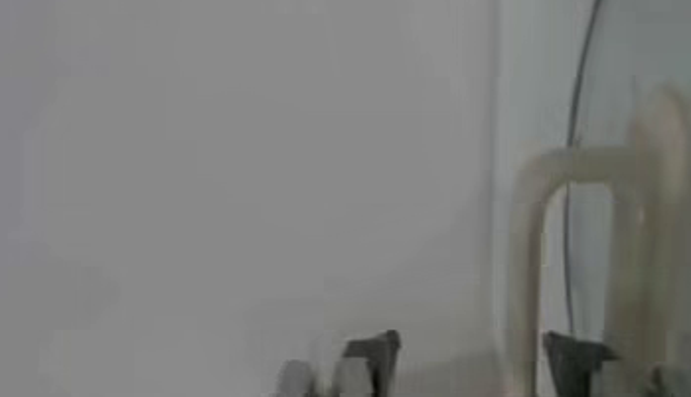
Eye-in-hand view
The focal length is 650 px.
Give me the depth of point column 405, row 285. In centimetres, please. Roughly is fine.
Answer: 57 cm from the camera.
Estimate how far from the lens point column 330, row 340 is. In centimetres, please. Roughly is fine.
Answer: Close to 59 cm.
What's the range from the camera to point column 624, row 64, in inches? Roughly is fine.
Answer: Point column 624, row 64 sits about 10 in away.
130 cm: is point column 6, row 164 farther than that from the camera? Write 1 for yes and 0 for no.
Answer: 0
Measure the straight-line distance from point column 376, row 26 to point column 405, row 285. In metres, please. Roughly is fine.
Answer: Straight line: 0.22 m.
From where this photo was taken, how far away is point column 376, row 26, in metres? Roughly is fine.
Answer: About 0.50 m from the camera.
